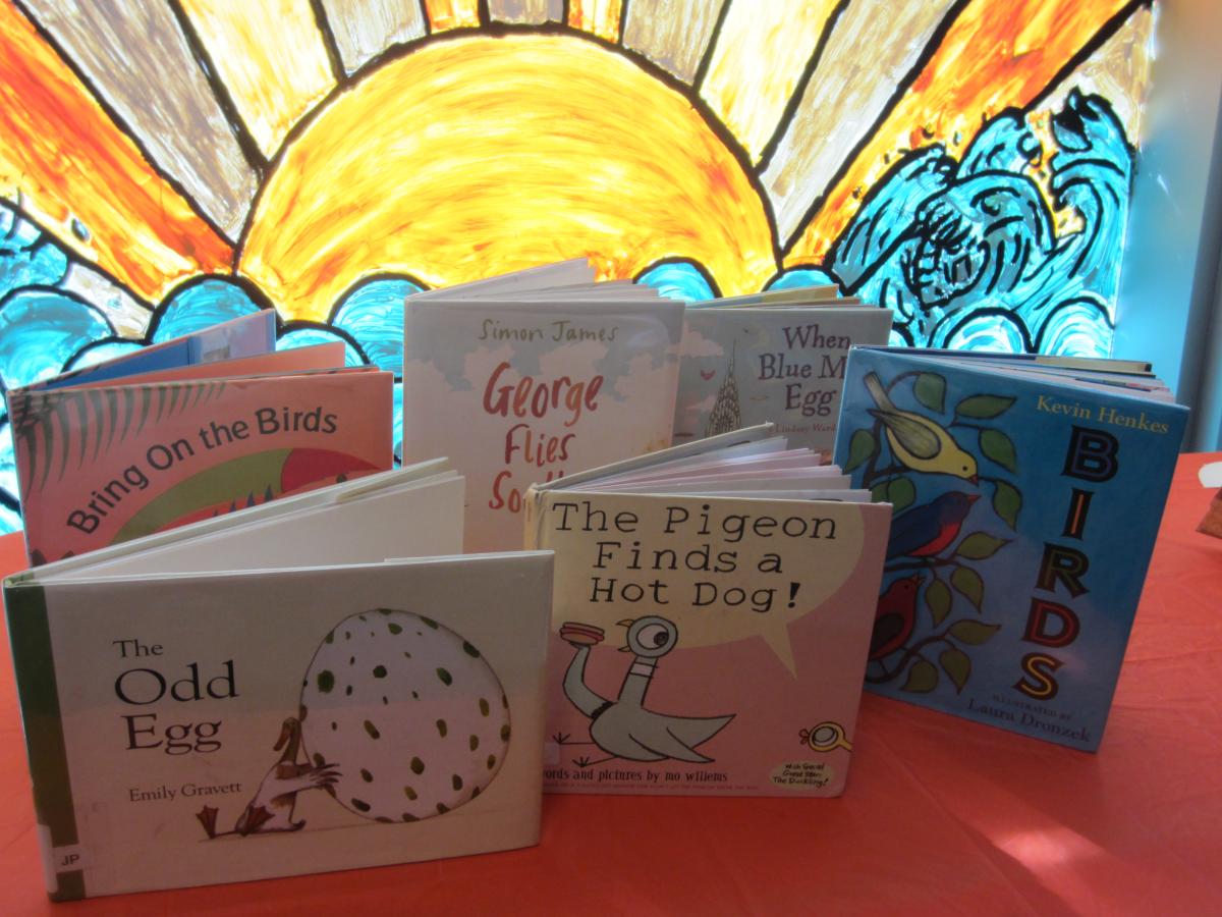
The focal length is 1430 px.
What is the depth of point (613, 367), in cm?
103.6
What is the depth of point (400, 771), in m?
0.776
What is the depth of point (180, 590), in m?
0.726
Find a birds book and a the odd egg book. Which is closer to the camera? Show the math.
Birds book: pixel (1007, 527), depth ≈ 91.3 cm
The odd egg book: pixel (283, 691), depth ≈ 75.1 cm
Depths: 75.1 < 91.3
Closer to the camera: the odd egg book
